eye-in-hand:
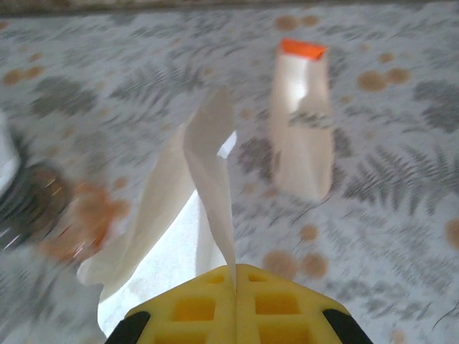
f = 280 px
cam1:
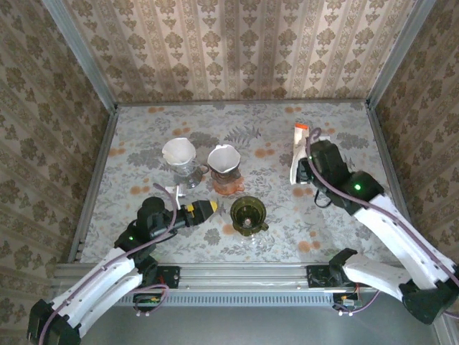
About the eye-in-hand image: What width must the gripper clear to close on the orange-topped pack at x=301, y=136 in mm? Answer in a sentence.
The width across the orange-topped pack at x=301, y=136 works out to 87 mm.
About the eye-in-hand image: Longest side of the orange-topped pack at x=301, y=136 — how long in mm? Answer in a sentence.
In real life, the orange-topped pack at x=301, y=136 is about 184 mm long.
